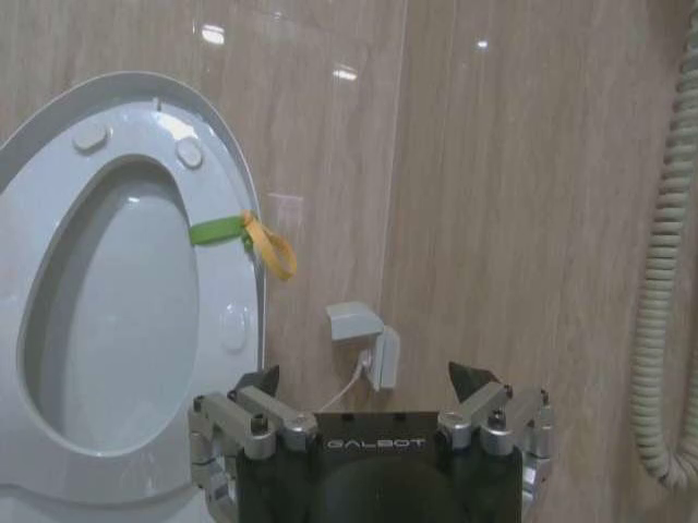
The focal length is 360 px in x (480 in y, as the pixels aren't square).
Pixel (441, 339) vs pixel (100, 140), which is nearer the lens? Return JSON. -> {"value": "pixel (100, 140)"}
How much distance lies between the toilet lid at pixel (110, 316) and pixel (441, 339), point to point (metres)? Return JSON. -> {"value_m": 0.513}
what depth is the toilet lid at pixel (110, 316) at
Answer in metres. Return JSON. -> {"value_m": 0.500}
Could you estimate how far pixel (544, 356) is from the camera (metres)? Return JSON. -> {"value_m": 0.396}
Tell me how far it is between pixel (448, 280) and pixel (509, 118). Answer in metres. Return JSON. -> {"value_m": 0.215}
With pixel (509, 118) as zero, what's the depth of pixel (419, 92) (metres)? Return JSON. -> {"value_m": 0.294}
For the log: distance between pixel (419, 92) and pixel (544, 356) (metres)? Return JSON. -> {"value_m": 0.534}
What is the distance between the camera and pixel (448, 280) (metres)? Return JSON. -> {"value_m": 0.604}
